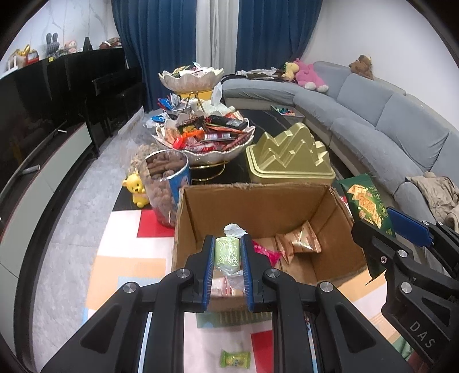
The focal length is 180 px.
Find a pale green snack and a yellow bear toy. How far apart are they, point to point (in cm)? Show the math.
Pale green snack: at (227, 246), depth ≈ 11.5 cm
Yellow bear toy: at (132, 182), depth ≈ 37.0 cm
Difference across the image ≈ 23.0 cm
Depth difference = 37.0 - 11.5 = 25.5 cm
Distance = sqrt(difference across the image^2 + depth difference^2) = sqrt(23.0^2 + 25.5^2) = 34.3 cm
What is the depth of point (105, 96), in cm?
117.0
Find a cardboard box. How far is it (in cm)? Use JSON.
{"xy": [266, 210], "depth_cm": 28.2}
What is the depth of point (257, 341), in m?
0.21
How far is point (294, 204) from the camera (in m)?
0.28
